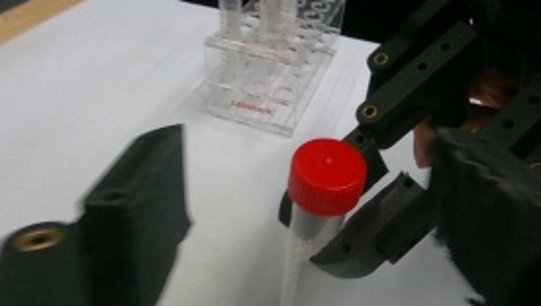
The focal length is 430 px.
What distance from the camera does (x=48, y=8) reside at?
560 mm

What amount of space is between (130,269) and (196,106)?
1.055 feet

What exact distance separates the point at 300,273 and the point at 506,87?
0.346 ft

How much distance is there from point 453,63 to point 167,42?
1.261ft

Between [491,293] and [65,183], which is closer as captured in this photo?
[491,293]

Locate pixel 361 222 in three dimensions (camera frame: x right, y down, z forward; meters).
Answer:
(0.028, 0.021, 0.131)

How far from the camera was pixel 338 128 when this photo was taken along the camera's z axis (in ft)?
1.24

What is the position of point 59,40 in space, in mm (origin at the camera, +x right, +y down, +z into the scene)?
(-231, -124, 462)

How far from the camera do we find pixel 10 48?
44.3 centimetres

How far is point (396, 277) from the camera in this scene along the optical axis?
267 millimetres

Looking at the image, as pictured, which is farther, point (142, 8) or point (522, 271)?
point (142, 8)

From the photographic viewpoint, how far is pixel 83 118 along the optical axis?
1.196ft

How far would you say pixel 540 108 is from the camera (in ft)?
0.40

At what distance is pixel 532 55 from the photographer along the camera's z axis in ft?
0.44

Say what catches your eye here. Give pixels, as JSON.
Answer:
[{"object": "clear plastic rack", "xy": [275, 63]}]

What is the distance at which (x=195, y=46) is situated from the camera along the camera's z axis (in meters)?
0.47

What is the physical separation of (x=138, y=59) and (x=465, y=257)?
41.6 centimetres

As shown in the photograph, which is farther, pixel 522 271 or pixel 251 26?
pixel 251 26
